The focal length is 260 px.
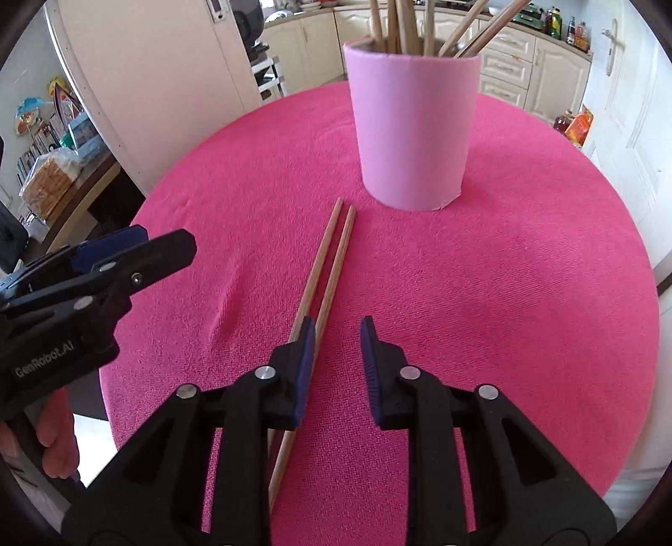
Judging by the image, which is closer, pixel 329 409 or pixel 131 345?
pixel 329 409

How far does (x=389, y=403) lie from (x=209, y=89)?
1.580ft

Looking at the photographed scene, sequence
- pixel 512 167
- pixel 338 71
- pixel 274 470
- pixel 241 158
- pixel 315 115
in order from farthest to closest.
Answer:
pixel 338 71, pixel 315 115, pixel 241 158, pixel 512 167, pixel 274 470

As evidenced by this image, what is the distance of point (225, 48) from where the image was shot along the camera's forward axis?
304 mm

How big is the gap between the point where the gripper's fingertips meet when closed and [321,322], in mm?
14

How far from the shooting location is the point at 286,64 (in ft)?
4.81

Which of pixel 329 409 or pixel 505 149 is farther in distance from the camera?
pixel 505 149

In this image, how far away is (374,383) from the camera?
0.260ft

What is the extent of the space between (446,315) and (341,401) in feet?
0.24

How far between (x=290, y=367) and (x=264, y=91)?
0.98 metres

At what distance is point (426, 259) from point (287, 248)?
3.57 inches

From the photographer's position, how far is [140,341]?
5.83 inches

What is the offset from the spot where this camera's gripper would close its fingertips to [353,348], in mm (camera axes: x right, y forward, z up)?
(7, 2, -11)

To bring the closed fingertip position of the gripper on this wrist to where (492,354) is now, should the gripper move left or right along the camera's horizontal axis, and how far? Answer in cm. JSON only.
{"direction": "right", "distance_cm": 8.2}

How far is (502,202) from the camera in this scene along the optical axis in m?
0.17

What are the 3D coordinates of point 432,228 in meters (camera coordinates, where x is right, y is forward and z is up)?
(0.063, 0.163, 0.020)

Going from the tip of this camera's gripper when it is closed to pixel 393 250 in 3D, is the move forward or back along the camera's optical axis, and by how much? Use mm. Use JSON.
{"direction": "forward", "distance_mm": 30}

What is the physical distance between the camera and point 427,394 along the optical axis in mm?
67

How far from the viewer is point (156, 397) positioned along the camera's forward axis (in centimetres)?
12.4

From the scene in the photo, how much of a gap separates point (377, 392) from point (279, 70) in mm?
1036

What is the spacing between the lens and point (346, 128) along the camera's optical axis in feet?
0.81

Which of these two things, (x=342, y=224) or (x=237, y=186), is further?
(x=237, y=186)

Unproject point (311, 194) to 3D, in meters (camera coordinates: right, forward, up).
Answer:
(-0.021, 0.198, 0.050)

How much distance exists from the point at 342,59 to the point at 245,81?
2085 mm

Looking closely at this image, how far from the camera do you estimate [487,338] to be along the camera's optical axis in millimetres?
120

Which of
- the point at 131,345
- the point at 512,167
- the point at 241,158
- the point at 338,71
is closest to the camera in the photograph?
the point at 131,345

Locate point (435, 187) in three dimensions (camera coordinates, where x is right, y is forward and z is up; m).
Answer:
(0.061, 0.150, 0.044)
